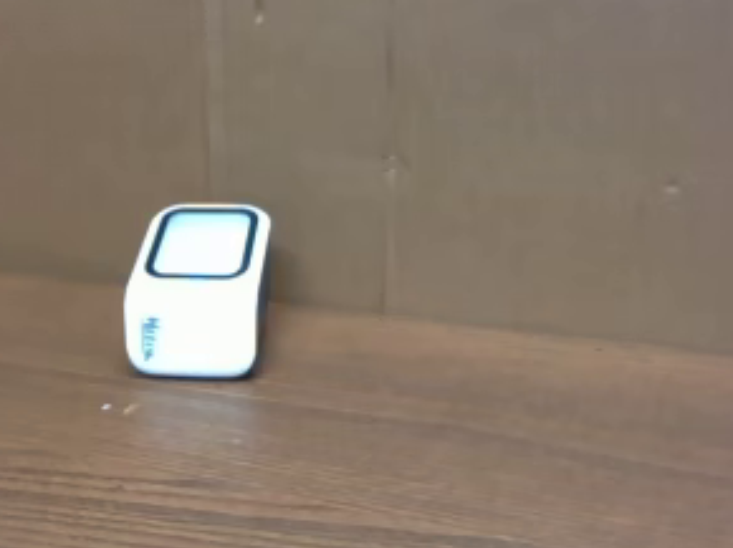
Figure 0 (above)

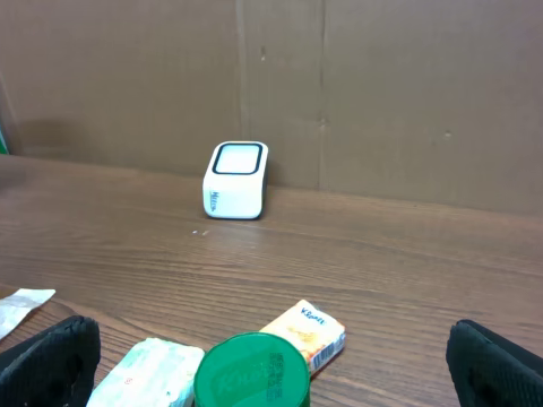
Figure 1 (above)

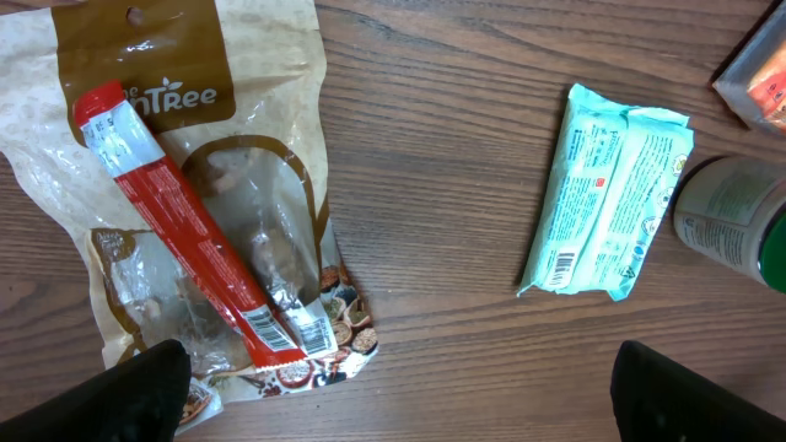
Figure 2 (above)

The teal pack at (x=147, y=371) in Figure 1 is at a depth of 28 centimeters.
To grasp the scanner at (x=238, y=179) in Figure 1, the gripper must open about 9 centimeters.
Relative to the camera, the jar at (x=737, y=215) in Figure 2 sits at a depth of 23 centimeters.
